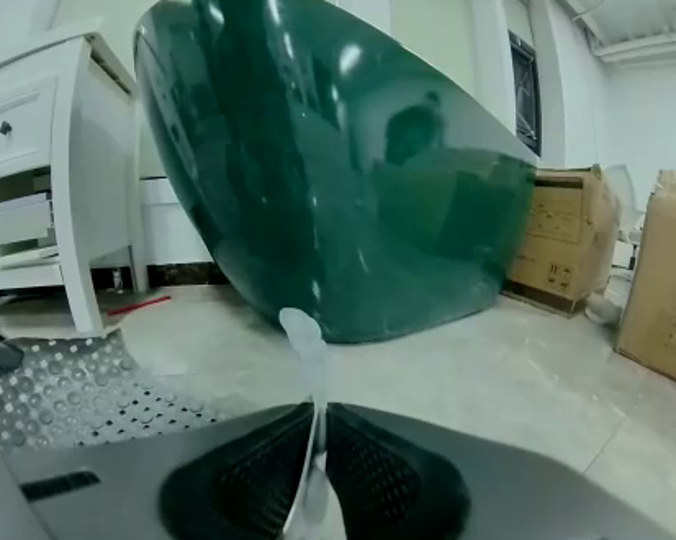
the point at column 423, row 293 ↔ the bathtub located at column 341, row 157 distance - 37.9 cm
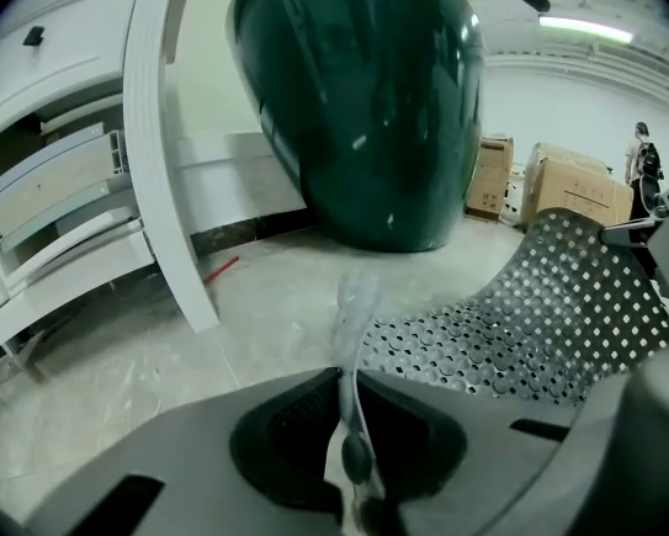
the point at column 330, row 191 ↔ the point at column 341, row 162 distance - 9.8 cm
